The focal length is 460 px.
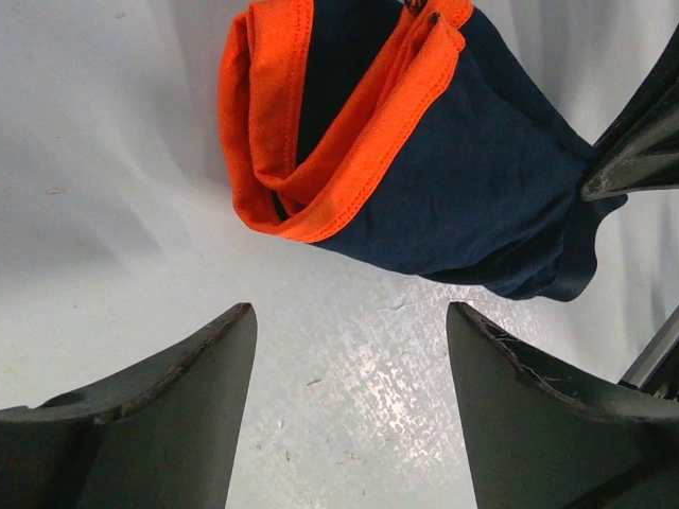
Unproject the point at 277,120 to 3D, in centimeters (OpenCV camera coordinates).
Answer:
(-2.0, -4.3, 14.8)

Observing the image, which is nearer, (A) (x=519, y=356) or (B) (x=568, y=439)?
(B) (x=568, y=439)

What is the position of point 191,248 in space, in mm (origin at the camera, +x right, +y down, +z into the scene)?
(-53, -2, 164)

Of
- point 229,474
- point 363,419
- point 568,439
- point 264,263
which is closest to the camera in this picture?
point 568,439

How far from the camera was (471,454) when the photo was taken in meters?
0.12

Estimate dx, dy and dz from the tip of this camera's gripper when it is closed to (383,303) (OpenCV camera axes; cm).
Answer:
(1.8, 0.5, 7.2)

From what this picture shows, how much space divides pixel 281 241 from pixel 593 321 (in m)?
0.28

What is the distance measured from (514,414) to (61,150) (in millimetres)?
140

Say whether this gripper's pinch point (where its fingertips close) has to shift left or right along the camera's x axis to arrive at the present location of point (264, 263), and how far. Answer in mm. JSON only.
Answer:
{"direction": "left", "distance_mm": 33}

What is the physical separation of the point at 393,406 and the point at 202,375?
0.545 ft

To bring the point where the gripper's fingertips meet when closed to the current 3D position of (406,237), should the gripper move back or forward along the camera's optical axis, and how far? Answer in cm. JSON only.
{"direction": "forward", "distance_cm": 3.7}

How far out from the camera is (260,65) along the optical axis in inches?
5.45

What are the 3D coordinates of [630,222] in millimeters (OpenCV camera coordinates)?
(223, -25, 339)

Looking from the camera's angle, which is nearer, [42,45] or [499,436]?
[499,436]

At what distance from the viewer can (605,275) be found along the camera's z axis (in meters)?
0.34

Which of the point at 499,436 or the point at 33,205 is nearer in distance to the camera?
the point at 499,436

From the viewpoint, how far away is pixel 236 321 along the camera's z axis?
125 mm

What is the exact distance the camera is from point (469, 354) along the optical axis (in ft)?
0.39

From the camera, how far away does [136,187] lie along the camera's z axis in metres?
0.15

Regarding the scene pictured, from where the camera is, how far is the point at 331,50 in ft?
0.54

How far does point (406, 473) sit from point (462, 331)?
0.574 ft

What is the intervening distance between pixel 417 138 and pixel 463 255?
6.4cm

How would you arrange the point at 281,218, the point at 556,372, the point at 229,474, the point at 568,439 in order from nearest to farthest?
the point at 568,439, the point at 556,372, the point at 229,474, the point at 281,218

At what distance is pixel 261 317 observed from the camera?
7.35 inches

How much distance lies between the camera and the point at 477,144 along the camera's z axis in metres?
0.20

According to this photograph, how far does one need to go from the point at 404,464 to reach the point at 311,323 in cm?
12.0

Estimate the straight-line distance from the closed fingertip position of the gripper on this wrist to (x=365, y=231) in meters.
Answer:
0.04
